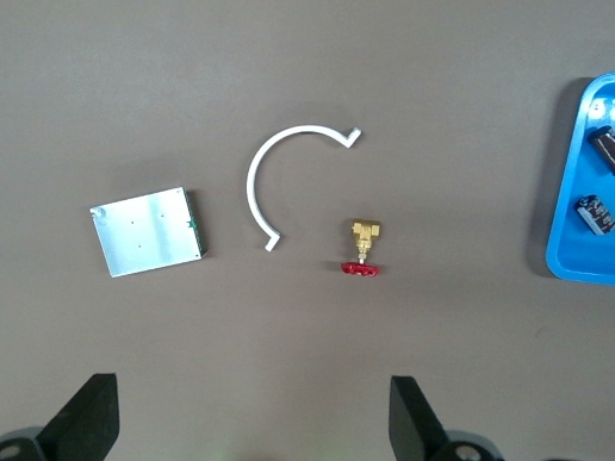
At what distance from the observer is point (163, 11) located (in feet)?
1.90

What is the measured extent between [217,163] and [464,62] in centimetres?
34.6

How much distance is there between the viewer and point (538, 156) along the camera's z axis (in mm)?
623

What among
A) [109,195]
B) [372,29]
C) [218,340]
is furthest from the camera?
[218,340]

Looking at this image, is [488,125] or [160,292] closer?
[488,125]

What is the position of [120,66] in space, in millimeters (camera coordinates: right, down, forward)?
(-247, -218, 594)

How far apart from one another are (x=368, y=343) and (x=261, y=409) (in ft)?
0.63

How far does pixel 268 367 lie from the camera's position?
684 mm

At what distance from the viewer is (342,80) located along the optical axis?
23.64 inches

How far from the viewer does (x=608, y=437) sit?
709mm

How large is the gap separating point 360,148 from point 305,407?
0.39m

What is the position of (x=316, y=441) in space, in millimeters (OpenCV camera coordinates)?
(13, 323, 710)

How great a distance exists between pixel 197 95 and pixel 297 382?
0.43m

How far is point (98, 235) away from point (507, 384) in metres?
0.63

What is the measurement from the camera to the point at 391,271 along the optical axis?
0.65 m

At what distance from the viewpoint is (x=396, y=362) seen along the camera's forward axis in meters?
0.68

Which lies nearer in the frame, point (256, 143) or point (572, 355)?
point (256, 143)

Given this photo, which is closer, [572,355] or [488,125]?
[488,125]

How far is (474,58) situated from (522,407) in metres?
0.50

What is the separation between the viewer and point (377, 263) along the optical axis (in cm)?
65.2

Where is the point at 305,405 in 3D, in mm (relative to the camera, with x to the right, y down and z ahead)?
(-3, 264, 697)

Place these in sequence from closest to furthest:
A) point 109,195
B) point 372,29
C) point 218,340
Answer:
point 372,29 → point 109,195 → point 218,340

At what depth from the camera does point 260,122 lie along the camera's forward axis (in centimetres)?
61.1
